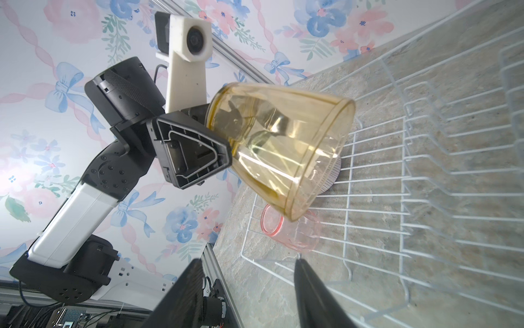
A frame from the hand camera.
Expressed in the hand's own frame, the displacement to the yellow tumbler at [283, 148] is twenty-one millimetres right, forty-nine millimetres up and thirty-four millimetres forward.
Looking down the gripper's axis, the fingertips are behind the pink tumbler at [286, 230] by one hundred seventy-nine millimetres.
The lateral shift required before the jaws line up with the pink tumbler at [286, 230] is seventy millimetres right.
